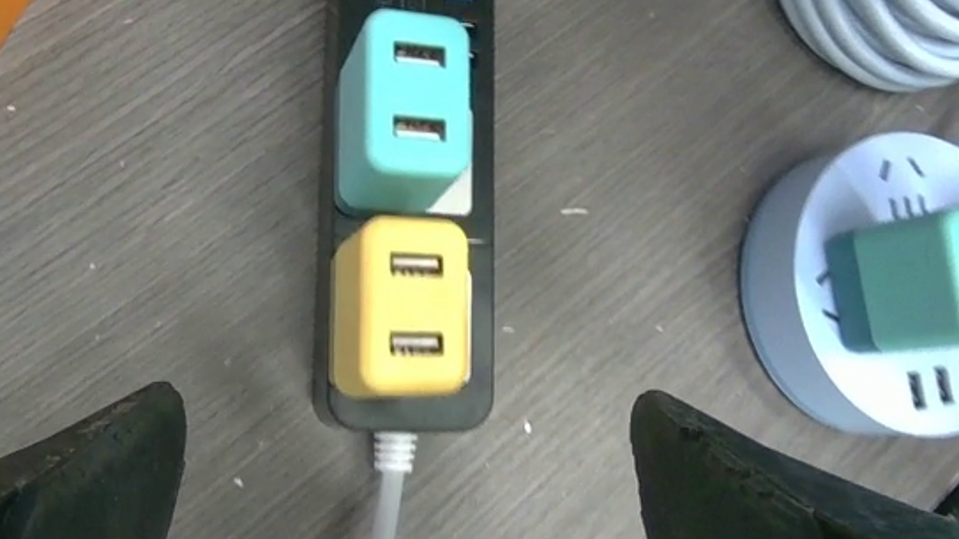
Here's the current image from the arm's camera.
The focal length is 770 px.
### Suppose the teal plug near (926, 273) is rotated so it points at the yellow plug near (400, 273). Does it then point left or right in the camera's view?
left

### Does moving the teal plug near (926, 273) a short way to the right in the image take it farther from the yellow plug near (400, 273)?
yes

